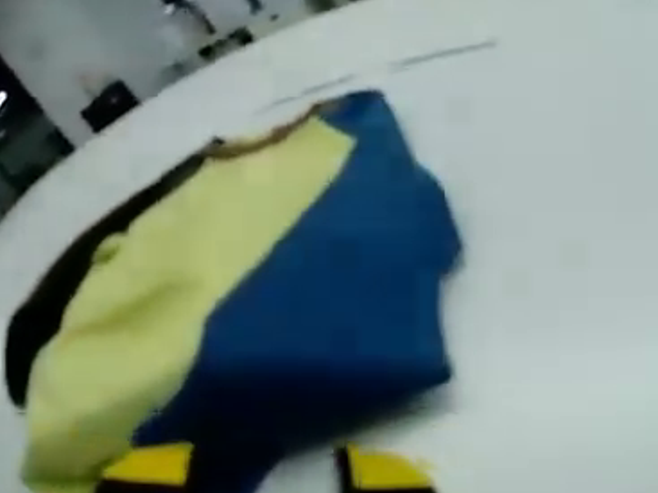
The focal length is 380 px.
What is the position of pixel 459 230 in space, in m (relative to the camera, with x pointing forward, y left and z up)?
(0.176, -0.064, 0.008)

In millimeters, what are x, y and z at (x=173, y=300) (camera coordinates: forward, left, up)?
(182, 81, -28)

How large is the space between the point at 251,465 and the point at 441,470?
69mm

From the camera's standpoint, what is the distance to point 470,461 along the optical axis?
0.101m

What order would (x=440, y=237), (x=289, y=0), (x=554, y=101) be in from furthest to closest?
(x=289, y=0), (x=554, y=101), (x=440, y=237)

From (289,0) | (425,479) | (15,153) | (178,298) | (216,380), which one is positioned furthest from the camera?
(15,153)

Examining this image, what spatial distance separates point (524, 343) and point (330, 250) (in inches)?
3.30

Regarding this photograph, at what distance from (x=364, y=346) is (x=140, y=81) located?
2900 millimetres

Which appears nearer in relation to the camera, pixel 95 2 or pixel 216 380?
pixel 216 380

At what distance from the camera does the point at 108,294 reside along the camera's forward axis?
0.199 metres

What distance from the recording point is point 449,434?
111 millimetres

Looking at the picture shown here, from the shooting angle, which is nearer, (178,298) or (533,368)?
(533,368)

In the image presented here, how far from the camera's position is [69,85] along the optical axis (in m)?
2.193

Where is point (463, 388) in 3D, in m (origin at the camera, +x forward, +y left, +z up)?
(0.121, -0.050, -0.049)

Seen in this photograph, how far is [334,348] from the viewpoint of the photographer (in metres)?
0.115

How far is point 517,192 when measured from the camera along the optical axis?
0.579 feet

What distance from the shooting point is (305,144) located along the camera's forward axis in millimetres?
293

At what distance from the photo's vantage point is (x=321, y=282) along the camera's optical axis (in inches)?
5.36

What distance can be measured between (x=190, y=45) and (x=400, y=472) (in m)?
2.708

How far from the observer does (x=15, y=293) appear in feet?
1.361

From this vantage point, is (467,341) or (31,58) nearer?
(467,341)

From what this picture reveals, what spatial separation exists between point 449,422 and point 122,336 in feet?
0.470

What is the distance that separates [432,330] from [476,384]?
26 mm
